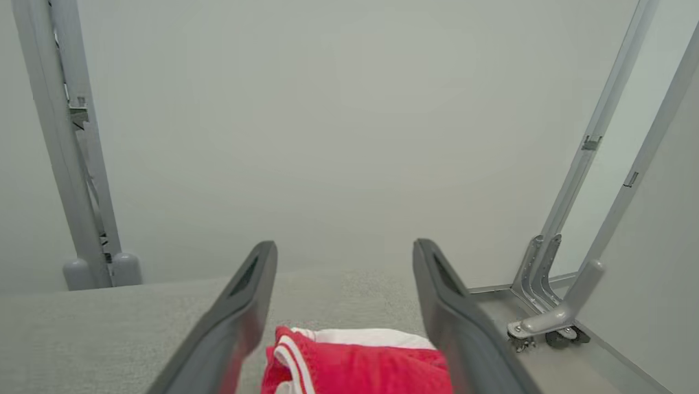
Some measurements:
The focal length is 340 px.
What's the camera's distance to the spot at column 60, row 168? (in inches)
19.1
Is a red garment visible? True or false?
True.
